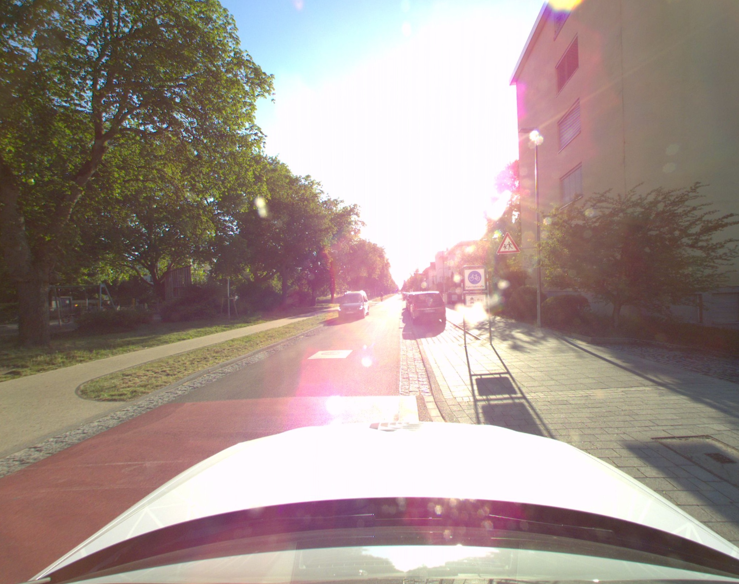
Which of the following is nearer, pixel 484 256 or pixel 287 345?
pixel 287 345

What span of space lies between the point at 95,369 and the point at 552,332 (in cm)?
1198

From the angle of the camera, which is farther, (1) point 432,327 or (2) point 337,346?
(1) point 432,327

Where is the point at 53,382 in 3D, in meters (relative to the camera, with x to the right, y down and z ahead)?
(-6.06, 1.73, 6.83)

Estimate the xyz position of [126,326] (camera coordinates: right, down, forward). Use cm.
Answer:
(-1066, 153, 1545)

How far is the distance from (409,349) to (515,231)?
1136 inches

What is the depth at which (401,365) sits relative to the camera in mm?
7375

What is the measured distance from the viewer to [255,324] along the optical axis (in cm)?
1888

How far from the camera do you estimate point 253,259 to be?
26231mm

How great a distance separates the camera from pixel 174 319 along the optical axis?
18.9m

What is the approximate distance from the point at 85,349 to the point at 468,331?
39.0 ft

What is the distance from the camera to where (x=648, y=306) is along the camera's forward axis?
28.4 ft

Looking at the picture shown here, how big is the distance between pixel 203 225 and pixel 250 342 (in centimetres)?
597

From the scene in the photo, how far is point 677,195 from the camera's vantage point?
8.97 metres

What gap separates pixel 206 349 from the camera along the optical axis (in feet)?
34.3

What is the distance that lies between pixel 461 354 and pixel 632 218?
26.9ft

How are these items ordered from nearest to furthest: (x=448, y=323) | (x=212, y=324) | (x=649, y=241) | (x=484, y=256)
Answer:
1. (x=649, y=241)
2. (x=448, y=323)
3. (x=212, y=324)
4. (x=484, y=256)

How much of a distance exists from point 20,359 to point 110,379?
11.4 feet

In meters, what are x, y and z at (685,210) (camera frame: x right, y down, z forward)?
(9.07, -2.32, 8.94)

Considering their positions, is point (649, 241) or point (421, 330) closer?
point (649, 241)

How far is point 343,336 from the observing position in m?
13.0

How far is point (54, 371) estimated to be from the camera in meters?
7.87

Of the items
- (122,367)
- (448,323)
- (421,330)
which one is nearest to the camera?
(122,367)
